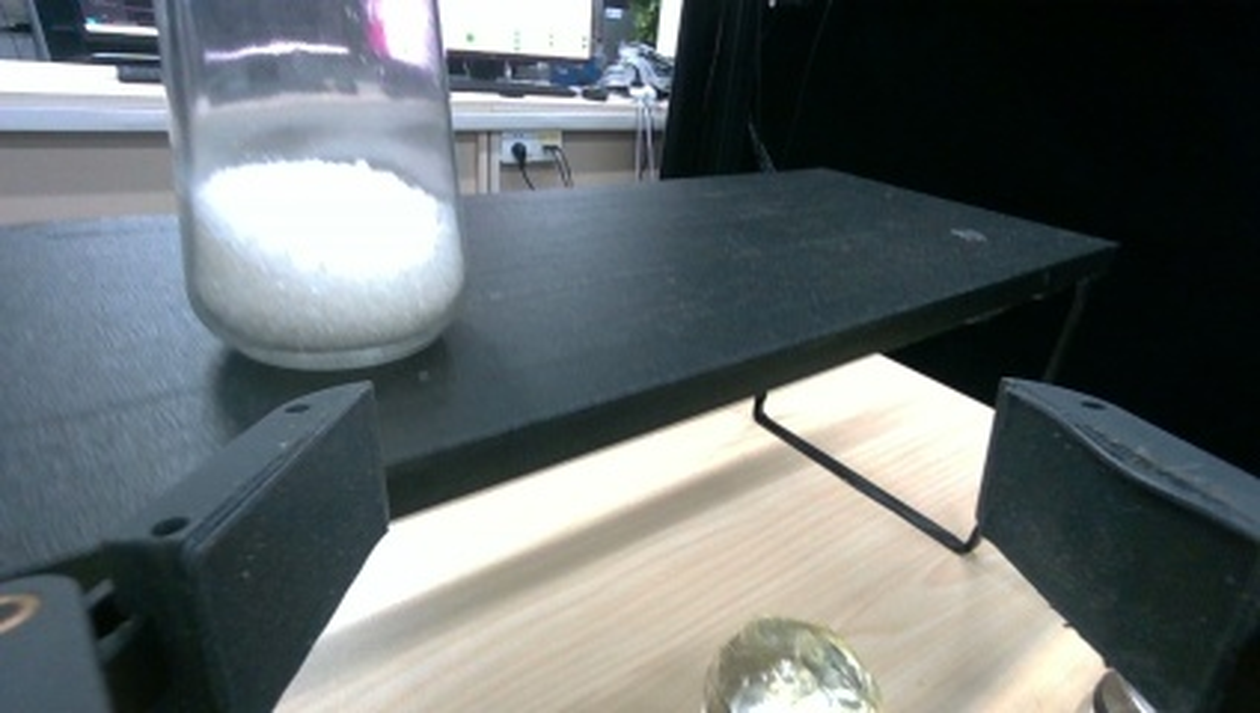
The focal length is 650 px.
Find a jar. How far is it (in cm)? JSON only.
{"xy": [316, 185], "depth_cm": 13.2}
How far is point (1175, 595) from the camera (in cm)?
6.3
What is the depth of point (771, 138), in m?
1.50
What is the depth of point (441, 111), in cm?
15.2
